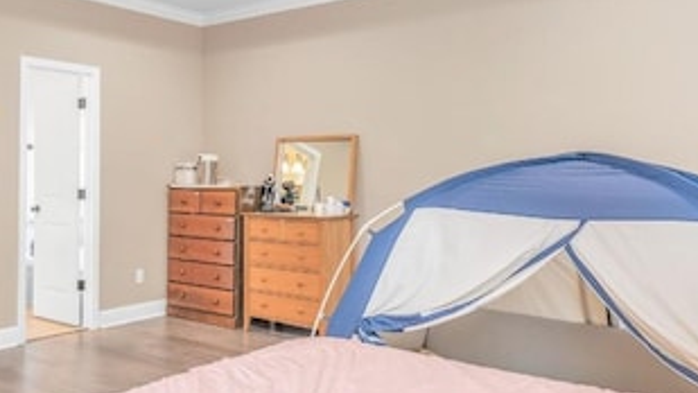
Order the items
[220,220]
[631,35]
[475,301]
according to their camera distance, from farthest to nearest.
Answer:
[220,220]
[631,35]
[475,301]

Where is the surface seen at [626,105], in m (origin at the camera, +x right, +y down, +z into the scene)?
(1.59, -0.55, 4.51)

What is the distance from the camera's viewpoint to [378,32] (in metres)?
5.28

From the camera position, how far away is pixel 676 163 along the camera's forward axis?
4.38 m

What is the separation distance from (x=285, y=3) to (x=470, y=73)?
65.5 inches

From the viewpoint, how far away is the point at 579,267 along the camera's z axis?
129 inches

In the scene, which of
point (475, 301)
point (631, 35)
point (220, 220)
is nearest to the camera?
point (475, 301)

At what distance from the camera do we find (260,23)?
579cm

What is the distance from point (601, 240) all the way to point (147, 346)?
3010mm

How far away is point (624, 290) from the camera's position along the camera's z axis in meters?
3.19

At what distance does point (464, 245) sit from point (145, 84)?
3.28 m

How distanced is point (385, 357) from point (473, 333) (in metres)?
1.13

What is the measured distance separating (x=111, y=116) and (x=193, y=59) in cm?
110

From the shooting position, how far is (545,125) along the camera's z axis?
4.72 meters

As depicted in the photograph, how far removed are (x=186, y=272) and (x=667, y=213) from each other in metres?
3.67

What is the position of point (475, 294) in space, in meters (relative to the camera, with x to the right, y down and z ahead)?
(0.54, 0.45, 3.33)

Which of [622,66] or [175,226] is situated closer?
[622,66]

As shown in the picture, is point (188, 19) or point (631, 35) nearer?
point (631, 35)

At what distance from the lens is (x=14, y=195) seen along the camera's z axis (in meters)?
4.45

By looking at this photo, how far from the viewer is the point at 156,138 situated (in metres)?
5.63

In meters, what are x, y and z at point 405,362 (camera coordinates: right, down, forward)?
(0.19, 0.64, 2.74)

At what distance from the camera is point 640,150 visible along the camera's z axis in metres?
4.48
